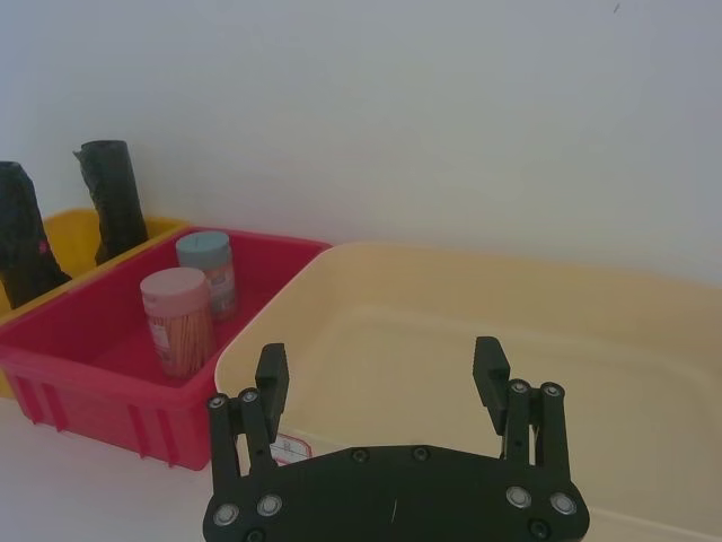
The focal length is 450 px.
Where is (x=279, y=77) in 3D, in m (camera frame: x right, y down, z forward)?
(-0.079, -0.182, 0.415)

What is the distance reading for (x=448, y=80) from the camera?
37.5 centimetres

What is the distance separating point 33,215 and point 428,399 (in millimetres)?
371

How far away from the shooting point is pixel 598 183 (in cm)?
37.4

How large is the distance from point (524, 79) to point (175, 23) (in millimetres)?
328

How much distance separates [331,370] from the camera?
38.8cm

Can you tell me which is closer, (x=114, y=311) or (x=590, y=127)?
(x=590, y=127)

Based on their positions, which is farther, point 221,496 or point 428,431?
point 428,431

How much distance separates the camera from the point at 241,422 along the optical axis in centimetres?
14.3

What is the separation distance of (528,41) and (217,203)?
1.138ft

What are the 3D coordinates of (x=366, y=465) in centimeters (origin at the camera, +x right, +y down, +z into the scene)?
(0.1, 4.9, 11.2)

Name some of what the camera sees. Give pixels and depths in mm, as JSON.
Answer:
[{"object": "cream tub", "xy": [633, 340], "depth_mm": 392}]

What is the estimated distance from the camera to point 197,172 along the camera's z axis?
487 millimetres

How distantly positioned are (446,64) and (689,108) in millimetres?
189

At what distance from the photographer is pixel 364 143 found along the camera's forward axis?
1.374ft

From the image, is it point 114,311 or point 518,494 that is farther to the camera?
point 114,311

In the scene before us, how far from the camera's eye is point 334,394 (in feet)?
1.195

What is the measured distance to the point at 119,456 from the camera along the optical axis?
0.306 metres
